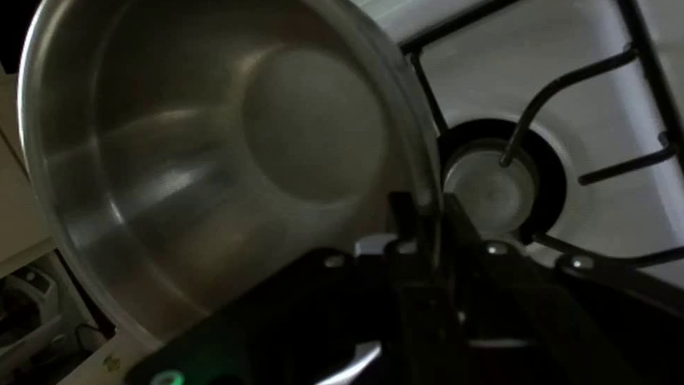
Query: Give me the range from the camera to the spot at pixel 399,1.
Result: 327 mm
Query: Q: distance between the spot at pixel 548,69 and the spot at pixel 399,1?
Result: 101 mm
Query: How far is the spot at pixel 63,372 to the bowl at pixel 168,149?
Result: 1616 mm
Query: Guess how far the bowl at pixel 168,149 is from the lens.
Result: 240 mm
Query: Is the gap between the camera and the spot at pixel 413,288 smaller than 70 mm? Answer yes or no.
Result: no
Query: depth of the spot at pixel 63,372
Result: 1552 mm
